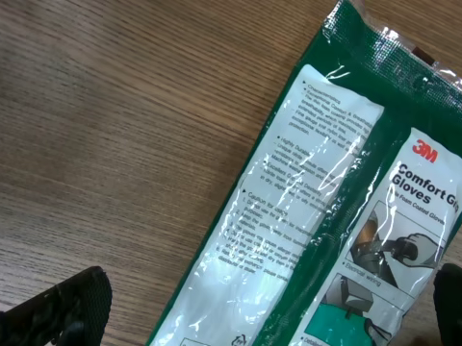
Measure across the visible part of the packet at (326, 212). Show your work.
Actual size ≈ 12.6 cm
Endpoints: (243, 168), (433, 269)
Size in the image = √((433 − 243)² + (269 − 168)²) = 215 px
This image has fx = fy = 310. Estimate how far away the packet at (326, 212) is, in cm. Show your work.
Depth = focal length × actual size / size in the image = 310 × 12.6 / 215 = 18.2 cm
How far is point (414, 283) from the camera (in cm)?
18.0
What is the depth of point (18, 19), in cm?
15.7
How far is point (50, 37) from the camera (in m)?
0.16
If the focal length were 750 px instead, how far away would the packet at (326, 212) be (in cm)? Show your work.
Depth = focal length × actual size / size in the image = 750 × 12.6 / 215 = 44.0 cm
